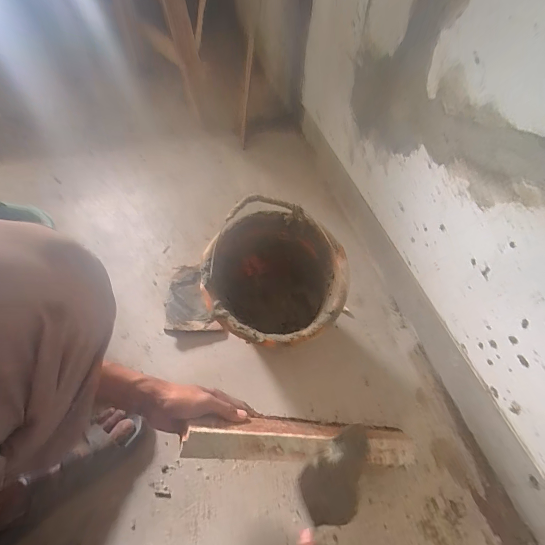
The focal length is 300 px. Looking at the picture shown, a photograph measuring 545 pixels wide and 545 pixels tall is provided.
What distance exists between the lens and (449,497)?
46.4 centimetres

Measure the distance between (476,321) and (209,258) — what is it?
439 mm

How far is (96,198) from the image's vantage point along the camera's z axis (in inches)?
35.22

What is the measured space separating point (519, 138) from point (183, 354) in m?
0.620

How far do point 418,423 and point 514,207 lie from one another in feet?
1.257

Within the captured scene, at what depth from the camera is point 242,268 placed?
2.100ft

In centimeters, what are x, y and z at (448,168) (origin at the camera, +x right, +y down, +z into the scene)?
(27.2, -16.2, 46.1)

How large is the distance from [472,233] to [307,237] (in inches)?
10.74

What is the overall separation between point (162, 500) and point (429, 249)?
60.6cm

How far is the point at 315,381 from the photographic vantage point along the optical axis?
0.572 meters

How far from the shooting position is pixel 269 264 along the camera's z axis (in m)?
0.638

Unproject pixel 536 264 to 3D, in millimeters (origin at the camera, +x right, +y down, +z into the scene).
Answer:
(317, -9, 357)

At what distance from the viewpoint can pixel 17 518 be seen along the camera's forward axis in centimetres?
40.7

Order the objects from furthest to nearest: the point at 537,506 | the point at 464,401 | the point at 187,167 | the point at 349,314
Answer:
the point at 187,167
the point at 349,314
the point at 464,401
the point at 537,506

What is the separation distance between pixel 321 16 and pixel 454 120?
718 millimetres

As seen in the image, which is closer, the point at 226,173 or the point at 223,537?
the point at 223,537

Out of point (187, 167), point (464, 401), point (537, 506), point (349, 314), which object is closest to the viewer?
point (537, 506)

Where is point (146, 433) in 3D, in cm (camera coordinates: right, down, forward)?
(-21.0, 26.7, 49.6)

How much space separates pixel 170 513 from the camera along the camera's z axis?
0.451 metres

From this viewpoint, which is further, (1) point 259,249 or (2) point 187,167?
(2) point 187,167

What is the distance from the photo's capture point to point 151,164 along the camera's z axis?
1021mm

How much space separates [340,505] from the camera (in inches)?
15.53

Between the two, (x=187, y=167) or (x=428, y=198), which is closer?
(x=428, y=198)
